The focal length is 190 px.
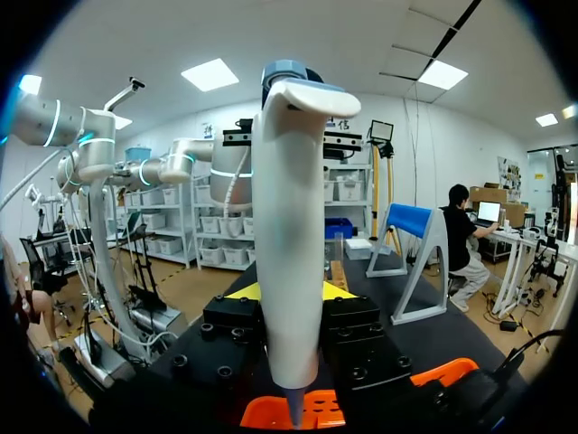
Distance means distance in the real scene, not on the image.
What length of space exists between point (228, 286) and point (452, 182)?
370.4cm

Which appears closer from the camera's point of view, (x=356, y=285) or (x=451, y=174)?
(x=356, y=285)

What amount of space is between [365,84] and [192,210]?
3045 millimetres

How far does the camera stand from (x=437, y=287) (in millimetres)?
1618

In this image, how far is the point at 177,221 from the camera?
3027 millimetres

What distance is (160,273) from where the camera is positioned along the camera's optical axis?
218.1 centimetres

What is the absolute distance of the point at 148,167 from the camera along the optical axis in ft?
2.20

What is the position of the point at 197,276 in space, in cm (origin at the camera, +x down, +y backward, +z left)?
(87.7, -223.7, 128.7)

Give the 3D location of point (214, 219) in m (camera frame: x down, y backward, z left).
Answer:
(0.109, -2.419, 1.054)

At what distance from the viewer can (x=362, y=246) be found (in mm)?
812

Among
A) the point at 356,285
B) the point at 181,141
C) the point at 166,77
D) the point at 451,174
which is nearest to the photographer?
the point at 356,285

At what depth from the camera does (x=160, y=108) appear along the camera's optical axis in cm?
235.9

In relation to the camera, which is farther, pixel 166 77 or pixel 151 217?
pixel 151 217

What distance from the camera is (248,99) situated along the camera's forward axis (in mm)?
2677

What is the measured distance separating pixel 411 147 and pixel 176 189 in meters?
3.59

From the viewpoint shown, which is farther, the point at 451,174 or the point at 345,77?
the point at 451,174

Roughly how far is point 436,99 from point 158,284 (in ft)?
16.19

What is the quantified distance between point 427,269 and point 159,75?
4458 mm

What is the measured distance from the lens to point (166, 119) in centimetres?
287.3

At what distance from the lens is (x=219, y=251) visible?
2.40 metres

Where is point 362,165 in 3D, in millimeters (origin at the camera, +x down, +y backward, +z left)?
(-522, -2017, -790)

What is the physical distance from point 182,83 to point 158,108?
3.093 feet

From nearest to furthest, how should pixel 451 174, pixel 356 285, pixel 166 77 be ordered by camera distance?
1. pixel 356 285
2. pixel 166 77
3. pixel 451 174
